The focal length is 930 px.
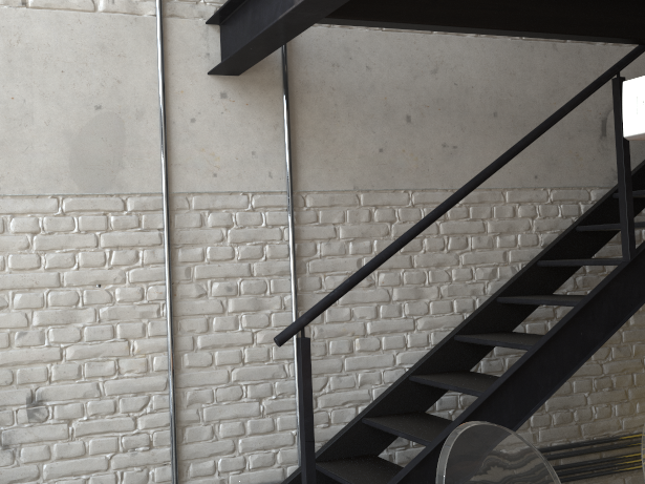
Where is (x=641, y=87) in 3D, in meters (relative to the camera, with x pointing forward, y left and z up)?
(1.77, -0.62, 0.30)

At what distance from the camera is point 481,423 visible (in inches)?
101

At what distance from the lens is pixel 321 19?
326cm

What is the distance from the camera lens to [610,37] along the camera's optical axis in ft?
12.3

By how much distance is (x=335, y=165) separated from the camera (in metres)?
4.39

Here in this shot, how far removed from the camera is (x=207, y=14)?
420 cm

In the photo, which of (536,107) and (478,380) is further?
(536,107)

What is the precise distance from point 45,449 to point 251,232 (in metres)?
1.25

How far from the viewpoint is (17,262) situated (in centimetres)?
387

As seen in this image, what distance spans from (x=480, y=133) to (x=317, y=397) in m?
1.56

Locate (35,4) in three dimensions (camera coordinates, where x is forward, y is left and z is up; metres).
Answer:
(3.93, 1.20, 1.00)

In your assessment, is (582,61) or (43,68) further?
(582,61)

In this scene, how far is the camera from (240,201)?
13.9 feet

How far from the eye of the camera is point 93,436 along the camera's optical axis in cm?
397

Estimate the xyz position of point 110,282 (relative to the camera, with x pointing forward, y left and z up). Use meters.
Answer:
(4.01, 0.90, -0.17)

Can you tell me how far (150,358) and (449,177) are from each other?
1.69 m

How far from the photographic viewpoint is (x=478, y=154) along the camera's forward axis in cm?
468

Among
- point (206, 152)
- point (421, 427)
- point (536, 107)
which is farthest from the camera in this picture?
point (536, 107)

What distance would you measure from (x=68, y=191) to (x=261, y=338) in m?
1.06

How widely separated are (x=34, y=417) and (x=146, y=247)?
2.70 ft

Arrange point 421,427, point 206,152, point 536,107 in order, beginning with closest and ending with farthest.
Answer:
point 421,427, point 206,152, point 536,107

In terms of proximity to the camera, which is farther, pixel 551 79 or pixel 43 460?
pixel 551 79

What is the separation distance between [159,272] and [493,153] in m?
1.80
